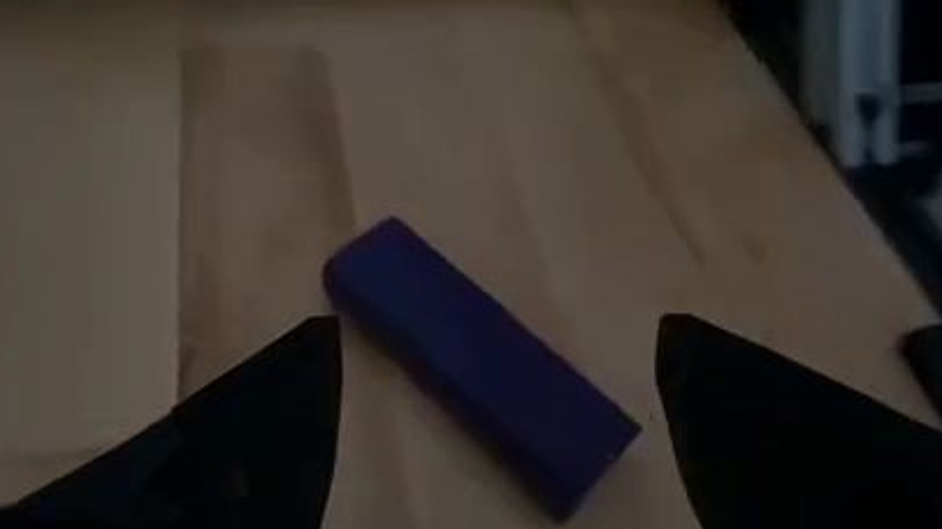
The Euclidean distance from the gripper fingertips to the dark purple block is 6.0 centimetres.
